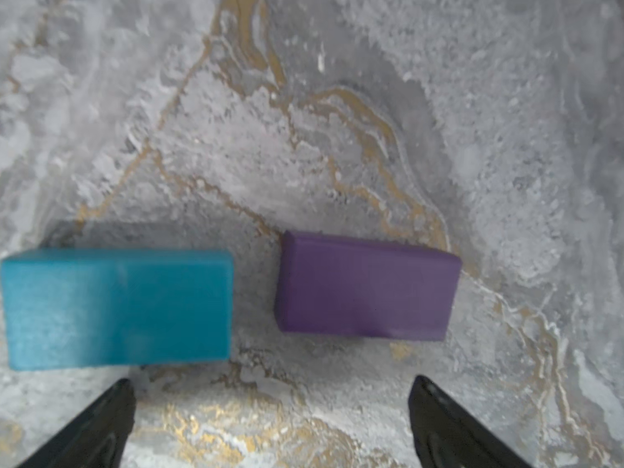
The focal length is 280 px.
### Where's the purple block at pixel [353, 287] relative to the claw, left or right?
right

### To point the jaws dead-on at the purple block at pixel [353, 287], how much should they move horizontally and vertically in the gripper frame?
2.4 cm right, 3.2 cm up

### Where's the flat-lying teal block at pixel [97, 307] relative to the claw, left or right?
left

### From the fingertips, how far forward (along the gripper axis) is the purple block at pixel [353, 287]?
around 1.3 cm

